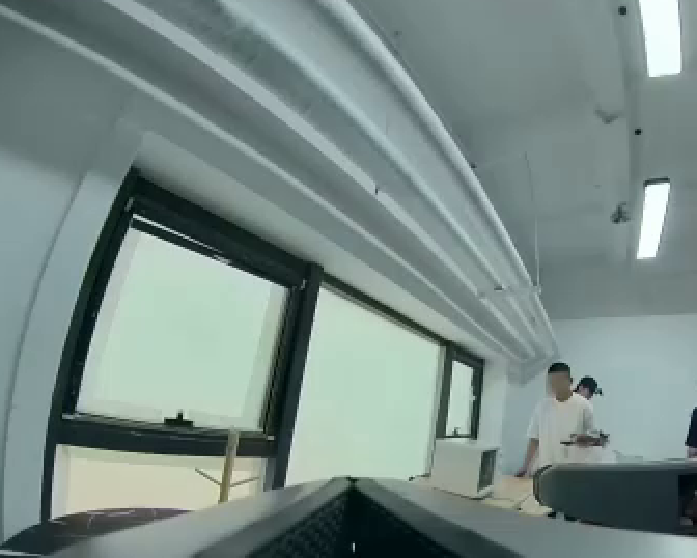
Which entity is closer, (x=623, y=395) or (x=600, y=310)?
(x=623, y=395)

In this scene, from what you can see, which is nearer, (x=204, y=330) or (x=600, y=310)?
(x=204, y=330)

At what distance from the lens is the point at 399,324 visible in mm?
2212

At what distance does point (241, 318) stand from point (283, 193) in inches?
22.64

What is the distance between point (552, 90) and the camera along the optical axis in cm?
183.9

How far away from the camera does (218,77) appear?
90.2 cm

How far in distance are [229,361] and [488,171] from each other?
8.815ft

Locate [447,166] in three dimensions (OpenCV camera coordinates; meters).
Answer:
(0.358, -0.419, 1.117)

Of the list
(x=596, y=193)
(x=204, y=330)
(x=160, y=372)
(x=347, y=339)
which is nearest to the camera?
(x=160, y=372)

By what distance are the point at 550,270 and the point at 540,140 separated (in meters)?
2.351

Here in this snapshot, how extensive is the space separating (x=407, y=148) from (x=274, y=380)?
1.113 meters

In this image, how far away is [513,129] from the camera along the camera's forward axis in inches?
88.42

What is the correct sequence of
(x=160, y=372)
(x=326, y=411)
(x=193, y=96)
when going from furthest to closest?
1. (x=326, y=411)
2. (x=160, y=372)
3. (x=193, y=96)

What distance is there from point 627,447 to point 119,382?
4.592m

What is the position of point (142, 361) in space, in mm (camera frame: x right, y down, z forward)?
(-771, 288, 1011)

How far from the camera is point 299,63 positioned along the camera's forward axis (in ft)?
2.713

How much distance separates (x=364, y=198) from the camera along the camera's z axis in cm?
143.7

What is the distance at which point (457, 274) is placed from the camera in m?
1.945

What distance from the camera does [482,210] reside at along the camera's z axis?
1311 mm

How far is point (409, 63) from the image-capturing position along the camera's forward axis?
75.75 inches

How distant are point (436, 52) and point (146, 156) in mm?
1850

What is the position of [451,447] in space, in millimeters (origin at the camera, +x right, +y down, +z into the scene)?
(532, 850, 1407)

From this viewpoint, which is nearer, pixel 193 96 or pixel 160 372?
pixel 193 96
